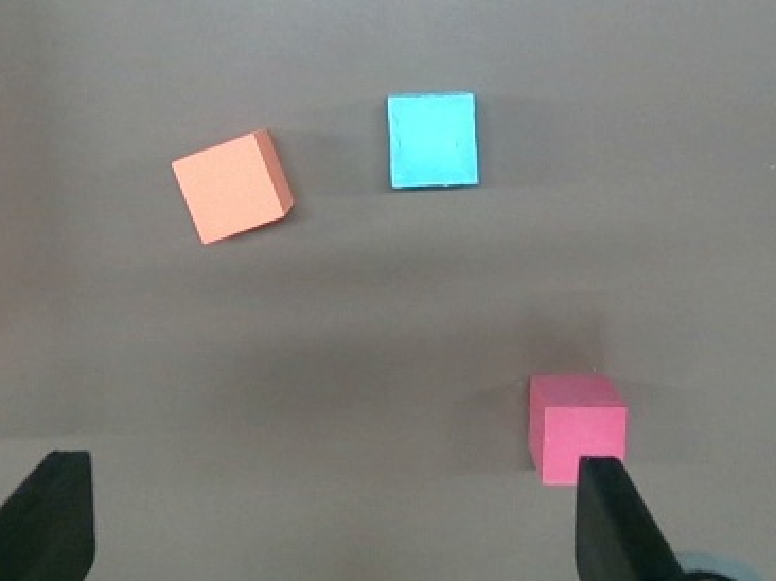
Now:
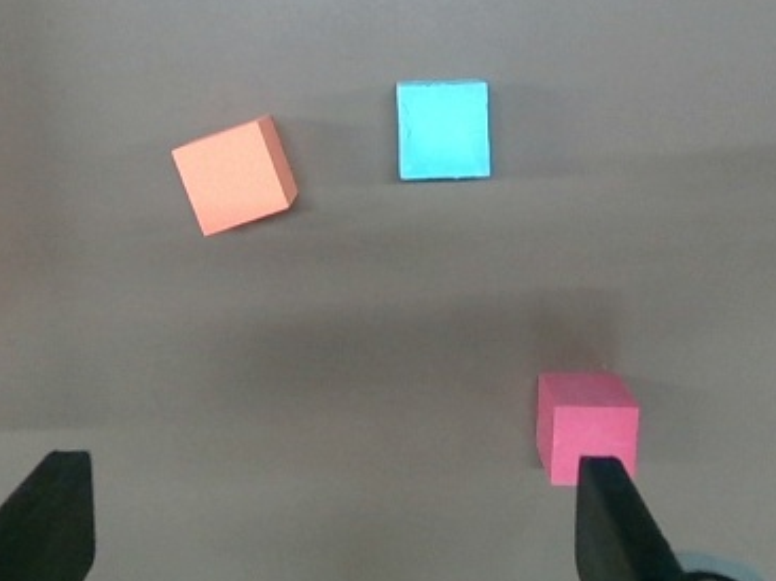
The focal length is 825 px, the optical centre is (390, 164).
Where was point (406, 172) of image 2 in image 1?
[397, 181]
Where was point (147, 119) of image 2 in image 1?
[148, 134]
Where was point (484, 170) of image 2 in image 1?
[472, 178]
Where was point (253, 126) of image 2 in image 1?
[249, 138]
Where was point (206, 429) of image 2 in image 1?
[207, 435]
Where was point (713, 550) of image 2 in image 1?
[711, 549]
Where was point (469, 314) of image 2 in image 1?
[462, 319]
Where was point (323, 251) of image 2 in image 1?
[319, 259]
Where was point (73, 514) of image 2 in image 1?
on the gripper
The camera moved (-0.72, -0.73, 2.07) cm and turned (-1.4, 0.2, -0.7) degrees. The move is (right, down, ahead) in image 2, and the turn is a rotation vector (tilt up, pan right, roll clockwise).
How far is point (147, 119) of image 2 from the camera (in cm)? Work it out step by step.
Match in image 1: (148, 134)
Lens distortion: small
With the camera's turn undone = (148, 134) rotated by (1.4, -0.2, 0.7) degrees = (145, 111)
Parallax in y = 111 - 119 = -8 px, too small to triangulate
Depth by eye ≈ 58.5 cm
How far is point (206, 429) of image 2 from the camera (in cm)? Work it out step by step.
Match in image 1: (207, 435)
Lens distortion: small
With the camera's turn undone = (207, 435) rotated by (1.4, -0.2, 0.7) degrees = (202, 411)
Parallax in y = 411 - 429 = -18 px
Pixels from centre = 411 - 164 = 247 px
Depth = (focal length * move down - pixels from centre * move ahead) / parallax = (825 * (-0.73) - 247 * 2.07) / (-18) = (-602.25 - 511.29) / (-18) = -1113.54 / (-18) = 61.9 cm
